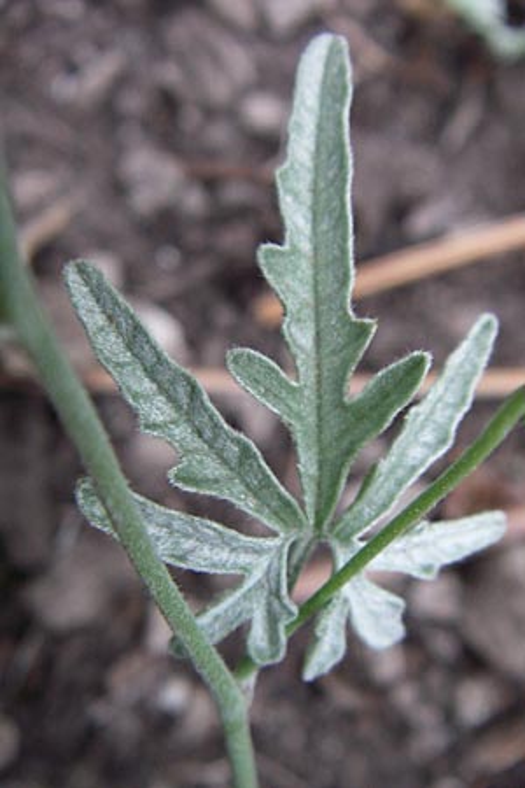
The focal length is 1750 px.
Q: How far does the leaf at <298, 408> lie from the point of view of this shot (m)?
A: 0.129 metres or so.
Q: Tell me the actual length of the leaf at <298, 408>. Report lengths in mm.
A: I make the leaf at <298, 408> about 47 millimetres.
